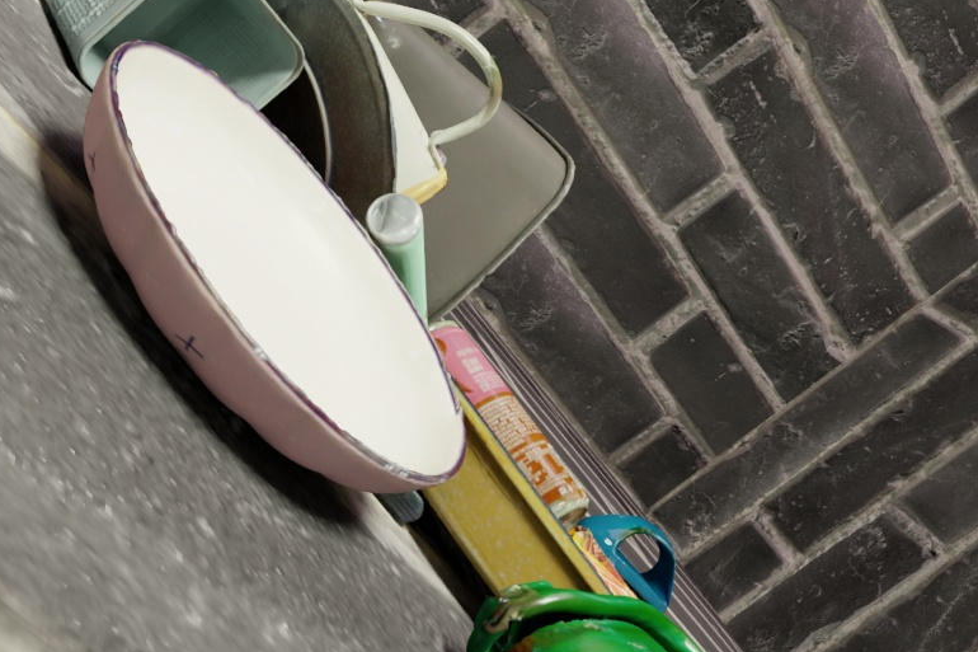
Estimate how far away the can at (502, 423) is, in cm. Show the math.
Endpoints: (437, 322), (581, 520)
True size ≈ 15.2 cm
Size in pixels = √((581 - 437)² + (520 - 322)²) = 245 px
Focal length ≈ 1170 px
Depth = focal length · true size / size in pixels = 1170 · 15.2 / 245 = 72.6 cm
